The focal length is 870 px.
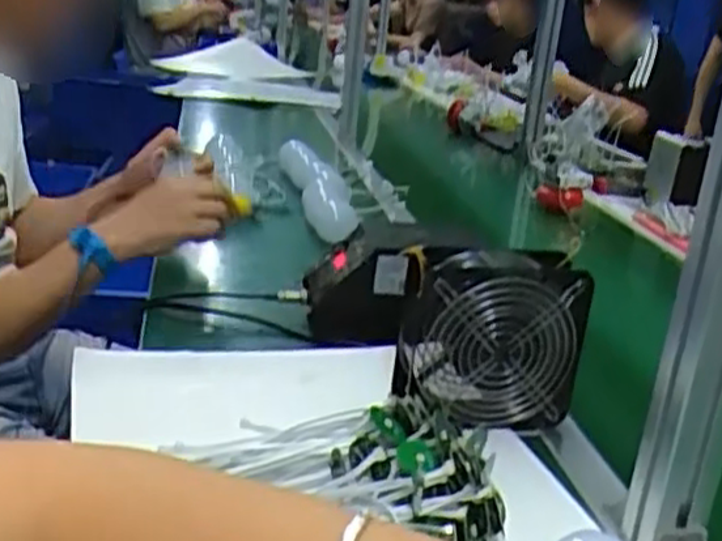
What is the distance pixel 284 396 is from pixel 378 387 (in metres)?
0.090

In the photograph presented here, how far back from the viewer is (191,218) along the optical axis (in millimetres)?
923

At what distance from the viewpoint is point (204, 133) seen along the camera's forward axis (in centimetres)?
208.2

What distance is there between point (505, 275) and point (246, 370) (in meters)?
0.246

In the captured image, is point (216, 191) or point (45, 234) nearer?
point (216, 191)

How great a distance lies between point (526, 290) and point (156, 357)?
12.67 inches

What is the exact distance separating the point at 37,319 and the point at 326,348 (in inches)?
11.56

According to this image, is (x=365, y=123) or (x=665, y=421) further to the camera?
(x=365, y=123)

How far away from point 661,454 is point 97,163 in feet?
6.538

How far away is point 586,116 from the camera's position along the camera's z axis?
7.226ft

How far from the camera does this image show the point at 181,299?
3.024 feet

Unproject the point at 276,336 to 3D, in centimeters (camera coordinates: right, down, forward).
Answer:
(-8.5, 6.7, 88.6)

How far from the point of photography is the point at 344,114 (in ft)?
6.842

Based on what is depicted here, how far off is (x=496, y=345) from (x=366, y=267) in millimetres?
204

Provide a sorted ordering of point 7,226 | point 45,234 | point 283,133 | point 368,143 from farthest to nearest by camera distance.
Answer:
point 368,143
point 283,133
point 45,234
point 7,226

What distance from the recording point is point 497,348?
0.741 meters

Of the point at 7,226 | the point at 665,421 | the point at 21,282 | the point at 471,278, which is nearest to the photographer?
the point at 665,421

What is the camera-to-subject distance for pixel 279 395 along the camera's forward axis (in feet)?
2.541

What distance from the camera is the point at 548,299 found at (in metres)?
0.720

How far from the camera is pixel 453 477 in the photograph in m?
0.591

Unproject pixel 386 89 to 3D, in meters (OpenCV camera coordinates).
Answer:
(0.056, -0.397, 1.903)

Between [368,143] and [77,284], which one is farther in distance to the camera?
[368,143]

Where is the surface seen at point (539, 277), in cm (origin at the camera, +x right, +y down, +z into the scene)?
(15.1, 0.6, 72.7)
